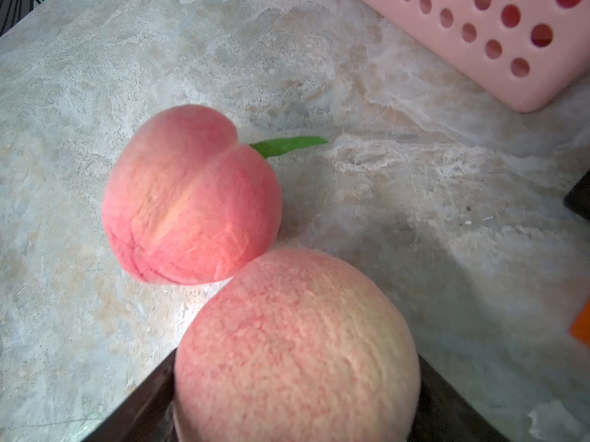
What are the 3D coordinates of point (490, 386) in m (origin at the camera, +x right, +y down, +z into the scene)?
(0.081, 0.064, 0.106)

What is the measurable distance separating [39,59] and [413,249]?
0.413 meters

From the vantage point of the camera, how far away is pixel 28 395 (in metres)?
0.156

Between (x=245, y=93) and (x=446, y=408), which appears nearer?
(x=446, y=408)

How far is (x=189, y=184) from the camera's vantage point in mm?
88

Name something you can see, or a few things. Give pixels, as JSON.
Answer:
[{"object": "paler peach", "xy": [295, 344]}]

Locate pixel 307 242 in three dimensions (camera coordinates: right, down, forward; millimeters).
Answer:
(7, 11, 140)

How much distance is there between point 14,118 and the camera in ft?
0.811

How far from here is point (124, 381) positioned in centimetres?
14.3

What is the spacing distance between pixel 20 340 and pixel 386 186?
0.870 feet

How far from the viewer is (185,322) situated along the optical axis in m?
0.145

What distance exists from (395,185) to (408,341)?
86mm

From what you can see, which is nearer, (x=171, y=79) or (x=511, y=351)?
(x=511, y=351)

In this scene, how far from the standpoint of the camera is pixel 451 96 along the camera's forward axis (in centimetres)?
14.3

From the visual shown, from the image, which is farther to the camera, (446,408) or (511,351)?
(511,351)

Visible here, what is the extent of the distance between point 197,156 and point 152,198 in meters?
0.021

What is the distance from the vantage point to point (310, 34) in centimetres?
18.1

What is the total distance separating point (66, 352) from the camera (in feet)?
0.518
